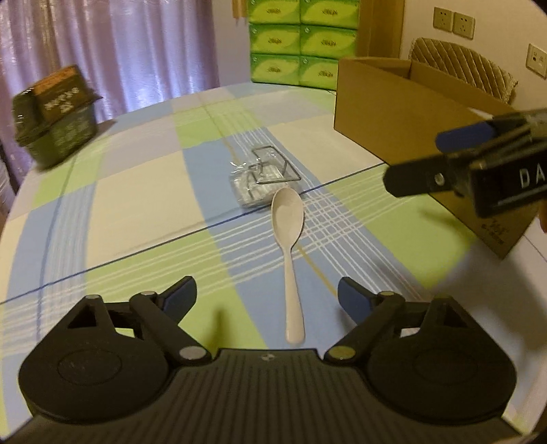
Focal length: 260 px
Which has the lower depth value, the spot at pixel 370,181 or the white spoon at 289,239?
The white spoon at 289,239
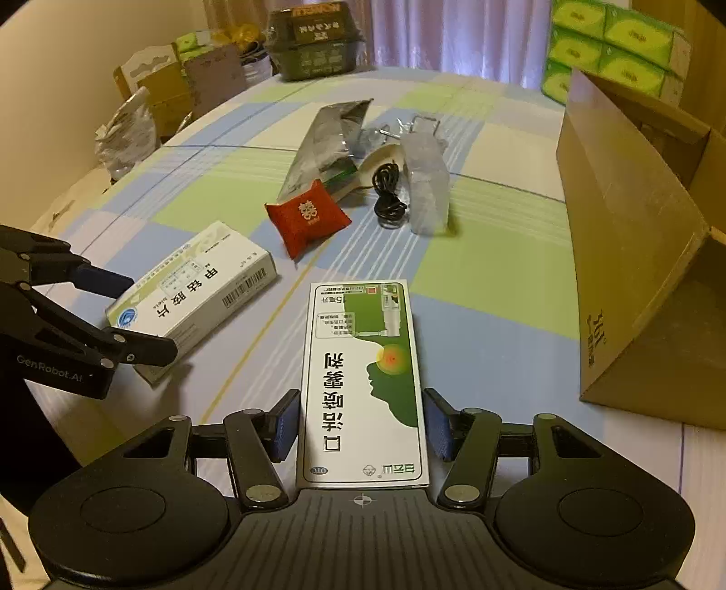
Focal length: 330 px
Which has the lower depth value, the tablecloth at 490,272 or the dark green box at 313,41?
The tablecloth
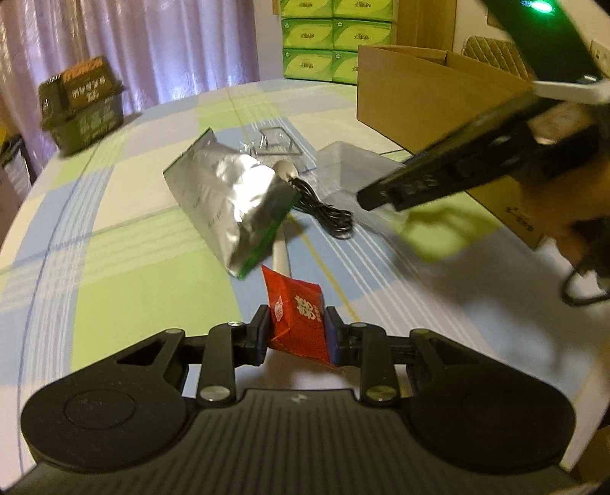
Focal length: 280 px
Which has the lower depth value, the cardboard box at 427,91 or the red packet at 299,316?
The red packet
